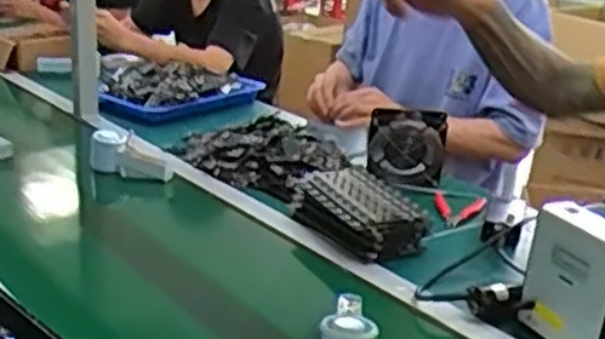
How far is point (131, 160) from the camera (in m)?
1.41
